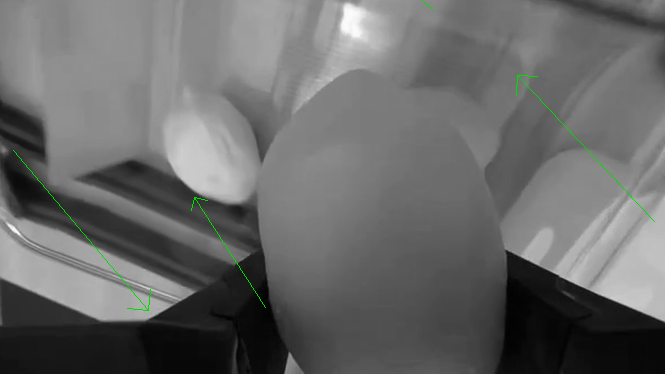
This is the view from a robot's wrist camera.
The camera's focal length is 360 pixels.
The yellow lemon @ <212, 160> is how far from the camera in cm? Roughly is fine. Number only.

20

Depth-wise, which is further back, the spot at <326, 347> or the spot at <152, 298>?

spot at <152, 298>

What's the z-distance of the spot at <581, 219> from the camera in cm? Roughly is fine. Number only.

18

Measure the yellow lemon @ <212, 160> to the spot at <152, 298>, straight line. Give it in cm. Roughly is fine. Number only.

18

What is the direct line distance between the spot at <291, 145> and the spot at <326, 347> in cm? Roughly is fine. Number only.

4

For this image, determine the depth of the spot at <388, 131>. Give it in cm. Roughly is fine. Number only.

7

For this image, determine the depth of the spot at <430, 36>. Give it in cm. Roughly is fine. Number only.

19

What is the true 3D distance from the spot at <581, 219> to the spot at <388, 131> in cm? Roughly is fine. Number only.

17

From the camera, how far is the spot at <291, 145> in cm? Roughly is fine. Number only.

7

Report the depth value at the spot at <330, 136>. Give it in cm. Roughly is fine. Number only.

7

